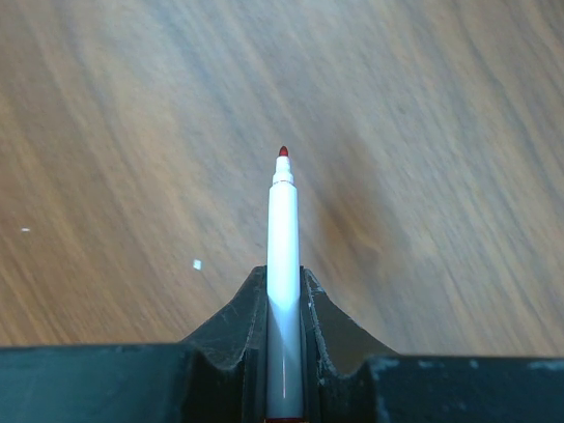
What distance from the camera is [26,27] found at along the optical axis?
230 mm

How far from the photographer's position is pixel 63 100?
0.763ft

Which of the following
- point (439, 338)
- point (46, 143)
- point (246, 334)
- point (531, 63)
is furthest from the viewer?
point (46, 143)

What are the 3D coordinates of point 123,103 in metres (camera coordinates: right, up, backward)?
(-0.087, 0.059, -0.227)

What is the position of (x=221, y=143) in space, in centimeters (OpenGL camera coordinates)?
(-3.2, 3.6, -22.1)

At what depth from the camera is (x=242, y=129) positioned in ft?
0.714

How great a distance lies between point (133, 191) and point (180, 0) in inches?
4.11

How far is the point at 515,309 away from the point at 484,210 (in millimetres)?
55

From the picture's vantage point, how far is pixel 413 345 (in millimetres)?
219

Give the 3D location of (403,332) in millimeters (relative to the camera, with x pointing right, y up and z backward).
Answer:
(67, -66, -219)

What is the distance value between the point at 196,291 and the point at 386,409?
21.6cm

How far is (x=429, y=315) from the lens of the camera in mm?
215

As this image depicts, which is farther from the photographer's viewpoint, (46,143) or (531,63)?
(46,143)

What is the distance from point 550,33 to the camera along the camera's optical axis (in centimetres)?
18.7

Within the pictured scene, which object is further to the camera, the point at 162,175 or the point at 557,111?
the point at 162,175

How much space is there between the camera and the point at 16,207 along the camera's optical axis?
24.9 cm

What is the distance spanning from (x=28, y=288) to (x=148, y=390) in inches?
10.69

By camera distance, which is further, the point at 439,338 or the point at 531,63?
the point at 439,338

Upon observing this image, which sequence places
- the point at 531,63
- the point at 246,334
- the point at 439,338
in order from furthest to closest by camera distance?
the point at 439,338 → the point at 531,63 → the point at 246,334

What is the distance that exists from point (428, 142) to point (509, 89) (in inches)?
1.72

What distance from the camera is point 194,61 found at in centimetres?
21.7

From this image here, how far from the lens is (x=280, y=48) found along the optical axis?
0.208 metres

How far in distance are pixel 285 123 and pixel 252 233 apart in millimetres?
62
